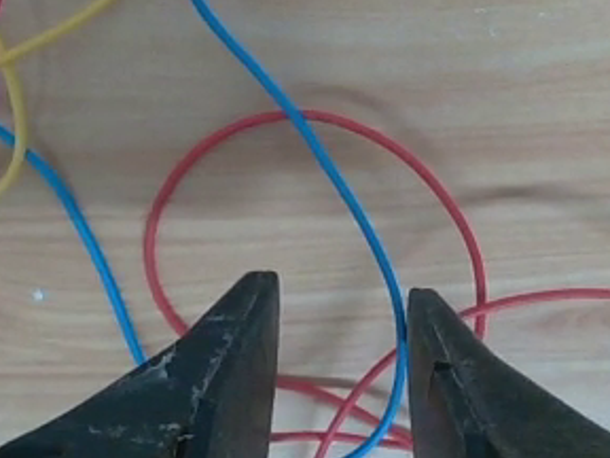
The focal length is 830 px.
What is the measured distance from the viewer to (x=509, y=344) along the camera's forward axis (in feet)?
0.580

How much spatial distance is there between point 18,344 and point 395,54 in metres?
0.096

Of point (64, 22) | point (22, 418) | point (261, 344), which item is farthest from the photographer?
point (22, 418)

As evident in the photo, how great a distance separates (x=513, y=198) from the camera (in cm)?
16.7

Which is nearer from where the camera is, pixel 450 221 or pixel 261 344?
pixel 261 344

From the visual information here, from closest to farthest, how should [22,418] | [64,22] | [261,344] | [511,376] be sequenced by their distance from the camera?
1. [511,376]
2. [261,344]
3. [64,22]
4. [22,418]

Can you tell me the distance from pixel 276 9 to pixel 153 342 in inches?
2.82

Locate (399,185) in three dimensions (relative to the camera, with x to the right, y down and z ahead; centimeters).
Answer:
(1.9, -0.9, 16.5)

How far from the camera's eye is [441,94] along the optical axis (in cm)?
16.1

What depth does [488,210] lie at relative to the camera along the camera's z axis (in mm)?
168

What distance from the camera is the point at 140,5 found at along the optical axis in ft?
0.502

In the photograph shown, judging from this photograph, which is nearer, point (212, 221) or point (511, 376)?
point (511, 376)

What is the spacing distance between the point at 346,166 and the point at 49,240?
6.0 cm

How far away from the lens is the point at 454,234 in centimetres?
16.9

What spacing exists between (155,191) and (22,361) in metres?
0.046

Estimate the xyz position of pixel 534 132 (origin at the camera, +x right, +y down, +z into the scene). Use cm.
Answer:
(4.6, -1.9, 16.4)

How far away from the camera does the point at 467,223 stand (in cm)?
16.9

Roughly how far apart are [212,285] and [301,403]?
33 millimetres

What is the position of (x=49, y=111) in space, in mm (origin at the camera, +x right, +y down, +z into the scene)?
(-48, -22, 158)

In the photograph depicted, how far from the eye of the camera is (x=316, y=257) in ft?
0.555

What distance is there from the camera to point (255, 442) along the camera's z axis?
11.4 cm

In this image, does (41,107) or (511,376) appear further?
(41,107)

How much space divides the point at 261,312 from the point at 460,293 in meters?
0.062
